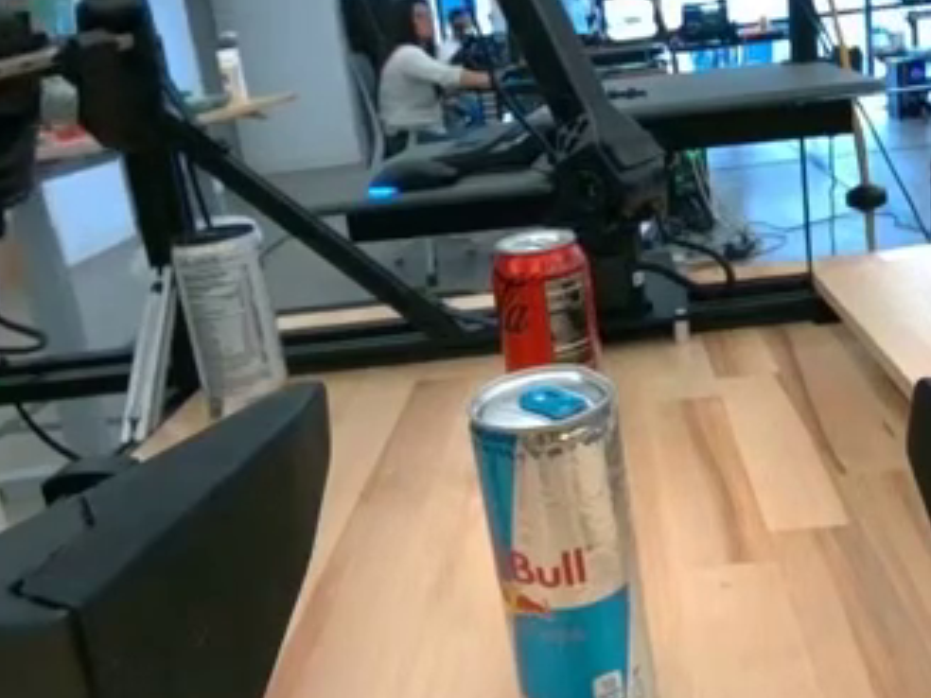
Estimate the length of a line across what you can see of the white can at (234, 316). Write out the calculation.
Physical size ≈ 5.5 cm
Endpoints: (189, 326), (272, 308)
Size in pixels = √((272 - 189)² + (326 - 308)²) = 85 px
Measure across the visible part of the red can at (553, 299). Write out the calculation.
Physical size ≈ 6.2 cm
Endpoints: (498, 306), (592, 295)
Size in pixels = √((592 - 498)² + (306 - 295)²) = 95 px
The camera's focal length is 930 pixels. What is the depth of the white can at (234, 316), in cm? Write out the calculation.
Depth = focal length × physical size / size in pixels = 930 × 5.5 / 85 = 60.2 cm
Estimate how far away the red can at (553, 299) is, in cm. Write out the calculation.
Depth = focal length × physical size / size in pixels = 930 × 6.2 / 95 = 60.7 cm
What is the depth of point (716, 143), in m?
1.183
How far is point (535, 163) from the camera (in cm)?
132.6
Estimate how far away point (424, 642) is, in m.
0.418
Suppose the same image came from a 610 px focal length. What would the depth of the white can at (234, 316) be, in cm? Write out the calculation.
Depth = focal length × physical size / size in pixels = 610 × 5.5 / 85 = 39.5 cm
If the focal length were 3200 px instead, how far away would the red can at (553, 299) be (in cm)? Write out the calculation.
Depth = focal length × physical size / size in pixels = 3200 × 6.2 / 95 = 208.8 cm
